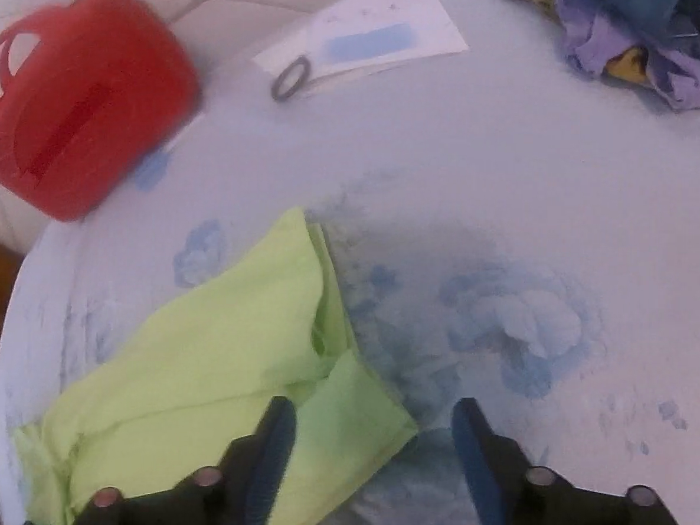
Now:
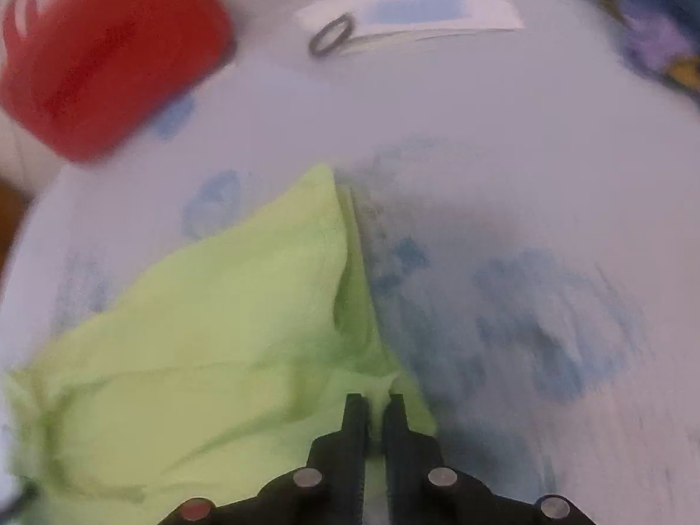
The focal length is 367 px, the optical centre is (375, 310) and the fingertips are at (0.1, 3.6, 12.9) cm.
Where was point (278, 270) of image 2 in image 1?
[267, 307]
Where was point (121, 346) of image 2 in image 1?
[130, 391]
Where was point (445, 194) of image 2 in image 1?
[407, 222]
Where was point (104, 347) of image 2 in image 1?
[111, 395]
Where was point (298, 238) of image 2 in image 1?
[279, 276]
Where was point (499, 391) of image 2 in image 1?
[474, 394]
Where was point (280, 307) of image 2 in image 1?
[273, 339]
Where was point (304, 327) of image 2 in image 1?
[291, 355]
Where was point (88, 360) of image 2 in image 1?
[96, 408]
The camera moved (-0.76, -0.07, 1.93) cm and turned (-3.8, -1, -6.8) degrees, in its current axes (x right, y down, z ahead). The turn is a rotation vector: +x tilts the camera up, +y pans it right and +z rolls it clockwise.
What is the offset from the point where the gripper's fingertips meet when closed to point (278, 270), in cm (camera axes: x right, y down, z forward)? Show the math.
Same point in image 1: (267, 307)
Lens distortion: small
Without the rotation = (267, 307) rotated by (3.8, 1, 6.8) degrees = (276, 270)
Parallax in x = 276 - 278 = -2 px, too small to triangulate
Estimated depth: about 18.4 cm
Right of the camera: about -5.0 cm
Down from the camera: about -2.1 cm
Offset = (right, down, depth) - fingertips = (-5.0, -2.1, 18.4) - (0.1, 3.6, 12.9) = (-5.1, -5.7, 5.5) cm
Between the fingers? no
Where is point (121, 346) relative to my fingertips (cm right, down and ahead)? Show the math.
Same point in image 1: (130, 391)
Lens distortion: too large to triangulate
Estimated depth: about 21.7 cm
Right of the camera: about -18.3 cm
Down from the camera: about 2.6 cm
Offset = (right, down, depth) - fingertips = (-18.3, 2.6, 21.7) - (0.1, 3.6, 12.9) = (-18.4, -1.0, 8.8) cm
Between the fingers? no
